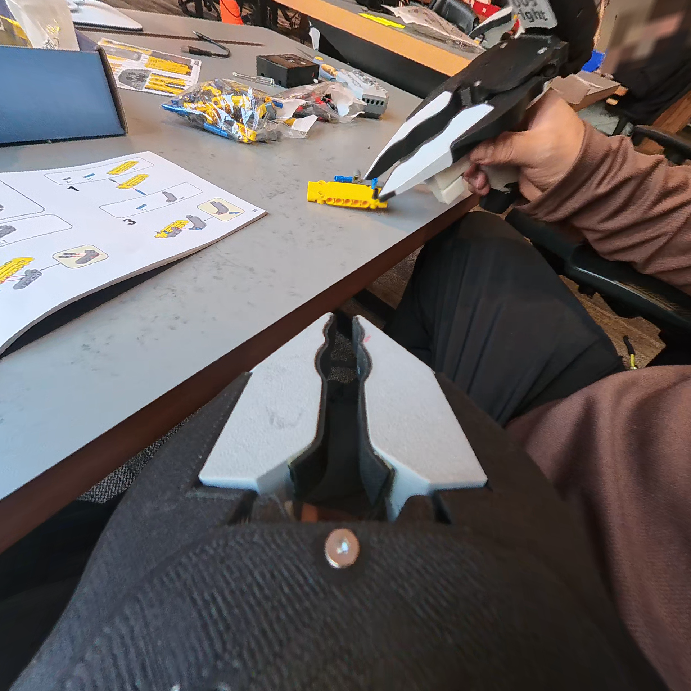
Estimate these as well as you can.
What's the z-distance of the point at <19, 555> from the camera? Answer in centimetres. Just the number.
11.9
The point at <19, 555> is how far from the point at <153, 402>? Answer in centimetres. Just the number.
7.9
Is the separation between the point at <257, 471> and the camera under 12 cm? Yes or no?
yes
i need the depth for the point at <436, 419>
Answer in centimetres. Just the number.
7.9
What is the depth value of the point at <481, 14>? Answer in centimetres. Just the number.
357.2
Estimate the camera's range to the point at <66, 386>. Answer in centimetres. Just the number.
12.3
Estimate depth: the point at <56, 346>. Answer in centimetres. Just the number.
13.3
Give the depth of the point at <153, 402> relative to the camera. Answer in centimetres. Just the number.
12.8
